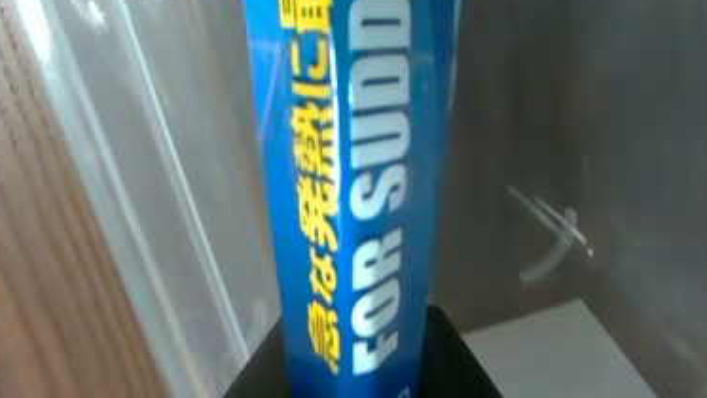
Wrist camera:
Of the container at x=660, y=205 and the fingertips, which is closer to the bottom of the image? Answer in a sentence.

The fingertips are closer to the bottom edge than the container at x=660, y=205.

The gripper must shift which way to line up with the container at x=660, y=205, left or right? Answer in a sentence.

In the photo, the container at x=660, y=205 is found to the right of the gripper.

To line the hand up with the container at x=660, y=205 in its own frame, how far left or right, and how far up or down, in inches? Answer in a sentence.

To line the gripper up with the container at x=660, y=205 in its own frame, it should move 4.4 inches to the right and 2.0 inches down.

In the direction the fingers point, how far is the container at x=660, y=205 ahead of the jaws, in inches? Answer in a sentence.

The forward offset of the container at x=660, y=205 from the gripper's fingertips along the approach axis is 5.0 inches.

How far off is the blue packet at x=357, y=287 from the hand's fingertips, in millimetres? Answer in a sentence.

The blue packet at x=357, y=287 is located 42 millimetres from the end effector's fingertips.

